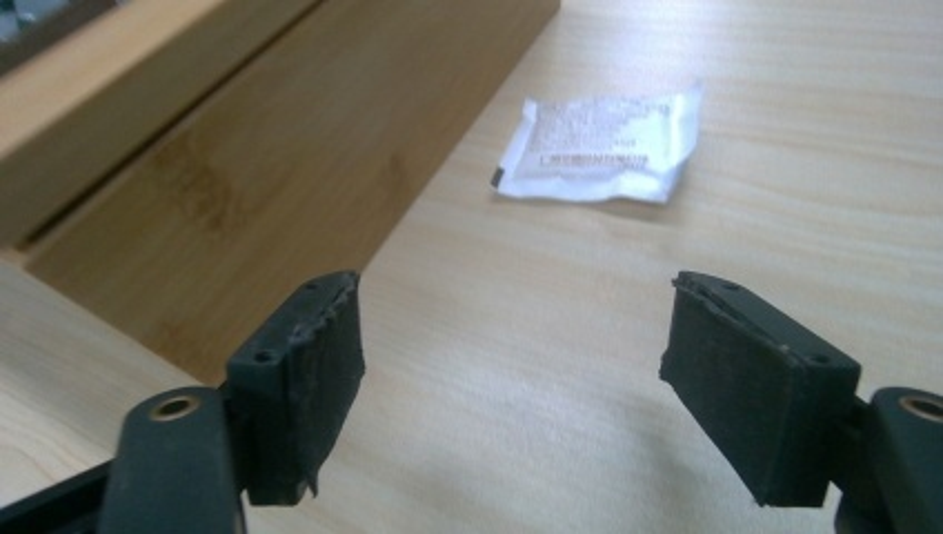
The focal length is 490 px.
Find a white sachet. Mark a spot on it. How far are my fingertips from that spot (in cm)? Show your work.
Where the fingertips would meet: pixel (508, 295), depth ≈ 11.2 cm
White sachet: pixel (601, 145), depth ≈ 16.9 cm
Ahead = object depth - fingertip depth = 16.9 - 11.2 = 5.7 cm
Right of the fingertips ≈ 3.7 cm
Down from the fingertips ≈ -4.9 cm
Total distance = √(ahead² + right² + down²) = √(5.7² + 3.7² + (-4.9)²) = 8.4 cm
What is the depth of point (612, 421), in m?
0.125
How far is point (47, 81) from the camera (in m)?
0.081
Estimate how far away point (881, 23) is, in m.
0.195
